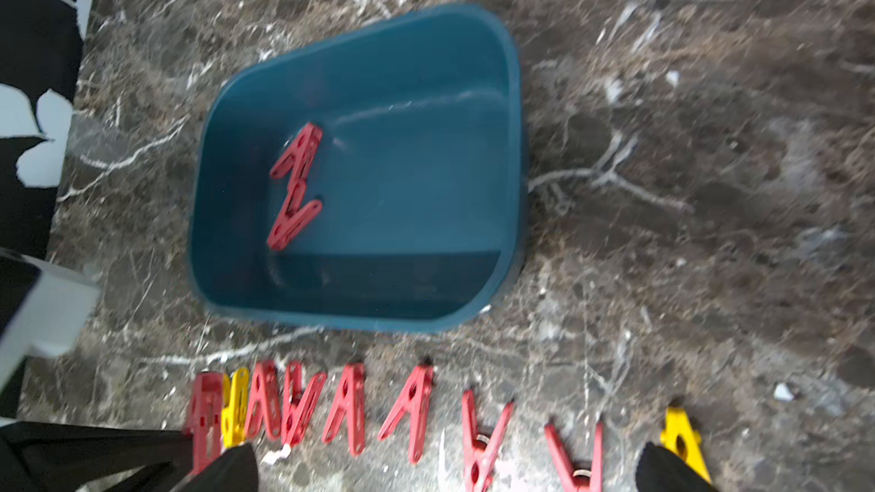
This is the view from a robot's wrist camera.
**Need the left-right offset of the red clothespin at (x=478, y=452) wrt the fingertips. No need to be exact.**
right by 0.02 m

**Along the line the hand is pointing, how far ahead of the fingertips does the red clothespin at (x=478, y=452) lie?
[A] 0.04 m
[B] 0.01 m
[C] 0.09 m
[D] 0.02 m**
C

